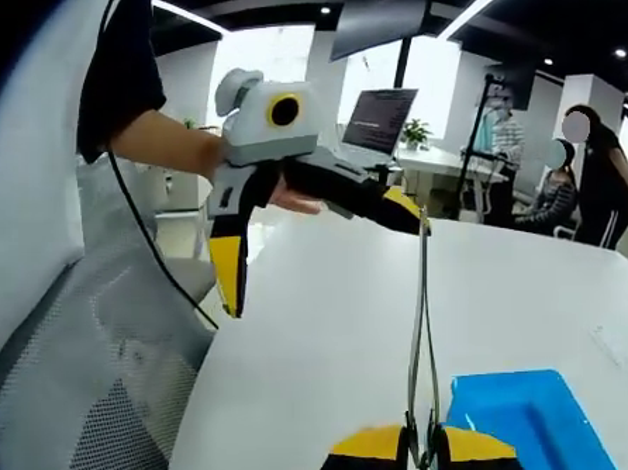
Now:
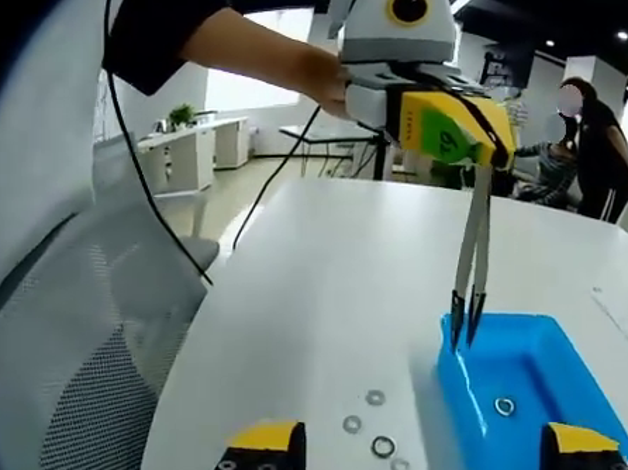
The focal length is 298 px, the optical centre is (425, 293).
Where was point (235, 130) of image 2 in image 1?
hidden
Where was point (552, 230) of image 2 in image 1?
[553, 262]
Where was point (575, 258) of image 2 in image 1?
[576, 293]
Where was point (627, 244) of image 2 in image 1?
[626, 271]
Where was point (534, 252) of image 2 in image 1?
[536, 290]
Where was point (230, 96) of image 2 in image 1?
hidden
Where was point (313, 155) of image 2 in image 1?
hidden
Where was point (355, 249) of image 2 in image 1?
[358, 293]
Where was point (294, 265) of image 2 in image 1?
[298, 310]
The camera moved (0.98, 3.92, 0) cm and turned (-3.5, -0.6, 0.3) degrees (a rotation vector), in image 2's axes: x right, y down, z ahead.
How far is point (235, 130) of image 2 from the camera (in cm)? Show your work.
In image 1: hidden, so can't triangulate
Estimated depth ≈ 291.2 cm
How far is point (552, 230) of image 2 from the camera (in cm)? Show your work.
In image 1: (553, 262)
Lens distortion: too large to triangulate
Estimated depth ≈ 71.2 cm
